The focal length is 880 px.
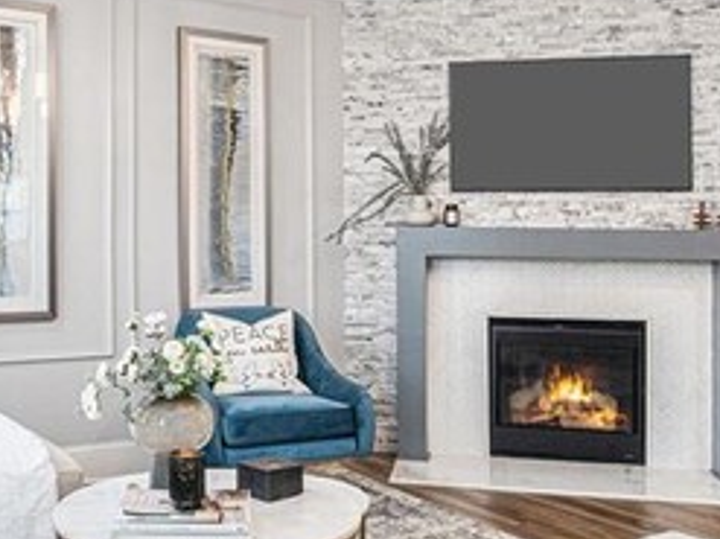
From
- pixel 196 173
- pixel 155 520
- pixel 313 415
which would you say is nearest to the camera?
pixel 155 520

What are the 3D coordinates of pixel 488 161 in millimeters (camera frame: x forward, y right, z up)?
(5026, 688, 604)

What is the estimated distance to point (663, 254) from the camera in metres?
4.74

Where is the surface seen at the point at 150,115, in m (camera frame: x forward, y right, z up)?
(4.39, -1.08, 0.79)

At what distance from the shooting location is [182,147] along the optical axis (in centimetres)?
451

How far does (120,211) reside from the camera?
4.30 m

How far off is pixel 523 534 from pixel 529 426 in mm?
1257

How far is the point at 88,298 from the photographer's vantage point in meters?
4.21

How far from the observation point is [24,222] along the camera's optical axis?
4.01m

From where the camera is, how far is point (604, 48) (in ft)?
16.3

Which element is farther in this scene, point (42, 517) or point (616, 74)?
point (616, 74)

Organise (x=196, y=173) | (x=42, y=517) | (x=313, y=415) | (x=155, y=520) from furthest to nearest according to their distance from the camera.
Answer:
1. (x=196, y=173)
2. (x=313, y=415)
3. (x=42, y=517)
4. (x=155, y=520)

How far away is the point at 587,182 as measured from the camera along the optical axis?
4980 mm

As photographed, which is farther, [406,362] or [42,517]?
[406,362]

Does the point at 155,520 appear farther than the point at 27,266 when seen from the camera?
No

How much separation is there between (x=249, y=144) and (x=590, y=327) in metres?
2.08

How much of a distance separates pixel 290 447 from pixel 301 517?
1444mm

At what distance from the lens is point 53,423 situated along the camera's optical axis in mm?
4102

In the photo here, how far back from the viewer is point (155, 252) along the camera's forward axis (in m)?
4.43

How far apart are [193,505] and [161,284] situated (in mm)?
2403

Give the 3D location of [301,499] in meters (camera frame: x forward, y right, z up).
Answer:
(2.43, -0.17, -0.63)

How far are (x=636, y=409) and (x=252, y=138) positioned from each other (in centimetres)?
250

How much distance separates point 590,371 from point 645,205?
0.94m
